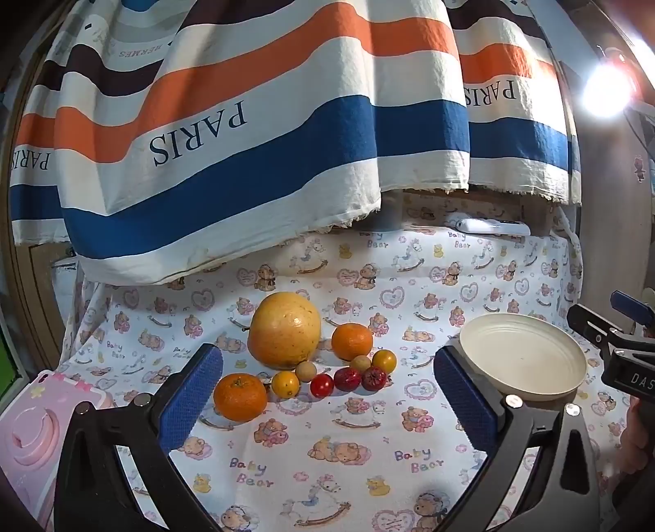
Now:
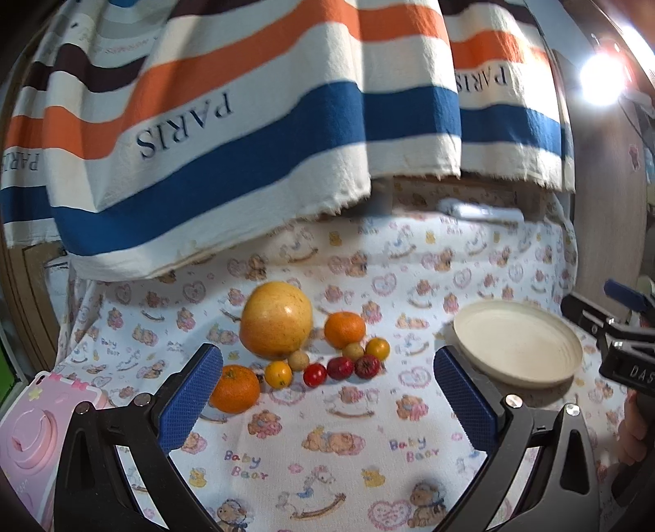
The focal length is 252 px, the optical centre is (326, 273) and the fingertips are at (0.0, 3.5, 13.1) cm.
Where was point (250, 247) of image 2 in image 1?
[260, 257]
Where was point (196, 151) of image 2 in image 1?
[209, 160]
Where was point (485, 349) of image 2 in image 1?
[491, 363]
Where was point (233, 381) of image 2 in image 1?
[241, 389]
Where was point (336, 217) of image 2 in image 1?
[347, 229]
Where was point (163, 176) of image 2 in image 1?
[176, 183]
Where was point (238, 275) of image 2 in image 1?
[247, 285]
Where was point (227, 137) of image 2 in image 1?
[241, 146]
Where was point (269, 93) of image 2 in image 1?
[282, 104]
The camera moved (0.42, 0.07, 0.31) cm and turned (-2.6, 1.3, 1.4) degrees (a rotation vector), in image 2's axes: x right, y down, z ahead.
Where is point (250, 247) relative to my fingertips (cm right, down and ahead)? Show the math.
Match in image 1: (260, 257)
Lens distortion: small
Corrected for the turn = (260, 257) rotated by (2.6, -1.3, -1.4) degrees = (253, 247)
Parallax in x = 253 - 250 = 3 px, too small to triangulate
Depth ≈ 30.4 cm
Right of the camera ≈ -9.5 cm
Down from the camera ≈ -3.3 cm
Offset = (right, down, depth) - fingertips = (-9.5, -3.3, 30.4) - (0.0, 3.5, 13.1) = (-9.5, -6.8, 17.3) cm
Is that point where the fingertips would close? no
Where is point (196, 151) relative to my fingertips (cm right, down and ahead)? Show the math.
Match in image 1: (209, 160)
Lens distortion: too large to triangulate
Depth ≈ 22.3 cm
Right of the camera ≈ -14.1 cm
Down from the camera ≈ -13.2 cm
Offset = (right, down, depth) - fingertips = (-14.1, -13.2, 22.3) - (0.0, 3.5, 13.1) = (-14.1, -16.7, 9.2) cm
Is that point where the fingertips would close? no
